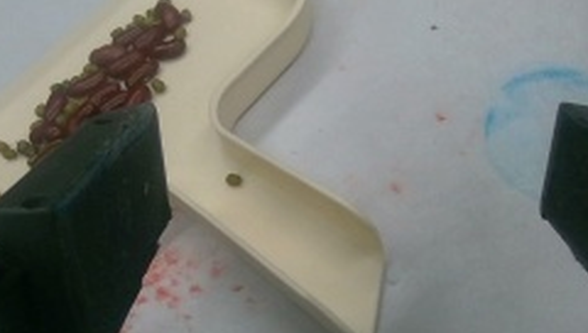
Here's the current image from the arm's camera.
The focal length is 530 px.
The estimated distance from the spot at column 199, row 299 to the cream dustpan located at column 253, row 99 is 71 millimeters.
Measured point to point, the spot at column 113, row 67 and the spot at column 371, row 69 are 100 millimeters apart.
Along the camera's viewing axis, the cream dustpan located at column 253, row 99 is 189 millimeters out.
